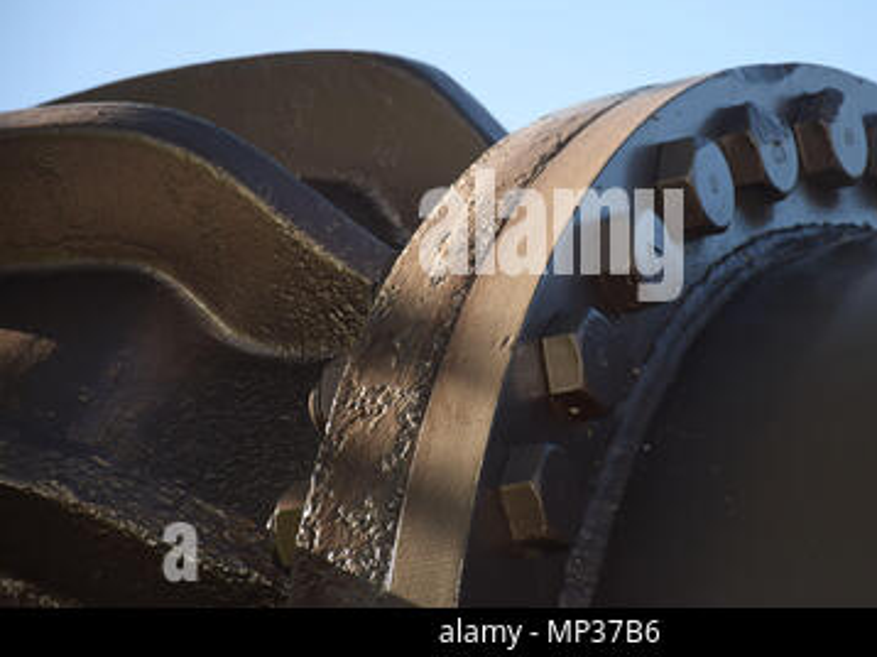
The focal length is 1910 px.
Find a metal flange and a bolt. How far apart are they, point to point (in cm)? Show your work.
Metal flange: pixel (483, 341), depth: about 86.0 cm
Bolt: pixel (540, 496), depth: about 81.6 cm
Offset in the image plane: about 6.9 cm
Depth offset = 86.0 - 81.6 = 4.4 cm
Distance = sqrt(offset in the image plane^2 + depth offset^2) = sqrt(6.9^2 + 4.4^2) = 8.2 cm
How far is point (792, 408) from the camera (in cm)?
86.2
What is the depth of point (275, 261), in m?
1.096
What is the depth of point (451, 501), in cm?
82.4
